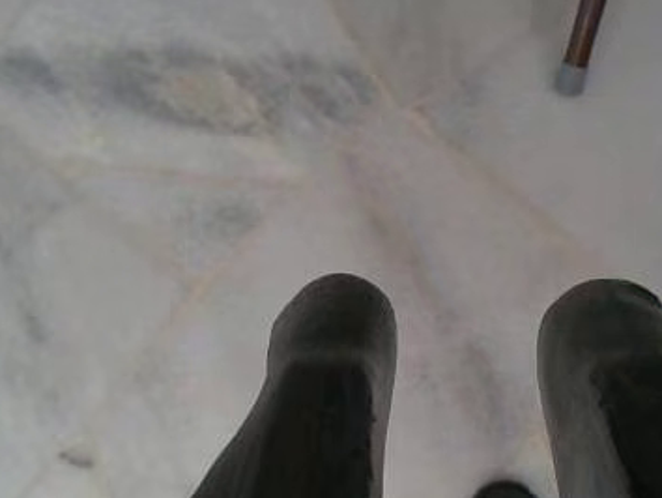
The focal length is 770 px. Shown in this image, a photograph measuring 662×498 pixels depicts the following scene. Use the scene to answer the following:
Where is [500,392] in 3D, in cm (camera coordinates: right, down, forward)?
(14.0, 11.9, 61.7)

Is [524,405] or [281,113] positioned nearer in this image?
[524,405]

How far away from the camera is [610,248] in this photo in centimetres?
61.8

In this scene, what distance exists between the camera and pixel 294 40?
697 millimetres

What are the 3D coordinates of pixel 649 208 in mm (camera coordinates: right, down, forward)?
(267, -34, 618)

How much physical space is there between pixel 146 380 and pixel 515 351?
31.6 cm

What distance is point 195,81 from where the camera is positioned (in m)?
0.707

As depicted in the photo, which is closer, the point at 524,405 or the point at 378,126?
the point at 524,405

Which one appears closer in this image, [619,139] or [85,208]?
[619,139]

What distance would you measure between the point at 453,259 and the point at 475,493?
0.638ft

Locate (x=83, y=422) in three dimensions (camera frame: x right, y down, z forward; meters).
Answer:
(-0.213, 0.150, 0.677)

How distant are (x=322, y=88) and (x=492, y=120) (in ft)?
0.500

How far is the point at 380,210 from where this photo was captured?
2.155 feet

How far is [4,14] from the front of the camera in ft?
2.480

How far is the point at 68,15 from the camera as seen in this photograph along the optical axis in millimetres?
743

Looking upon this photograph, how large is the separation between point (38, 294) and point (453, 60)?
1.377 ft

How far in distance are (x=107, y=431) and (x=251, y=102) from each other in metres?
0.312

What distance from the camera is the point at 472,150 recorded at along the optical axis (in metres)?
0.651

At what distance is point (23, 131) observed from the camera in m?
0.731

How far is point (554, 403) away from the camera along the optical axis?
10.0 centimetres

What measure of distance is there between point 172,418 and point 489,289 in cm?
29.1
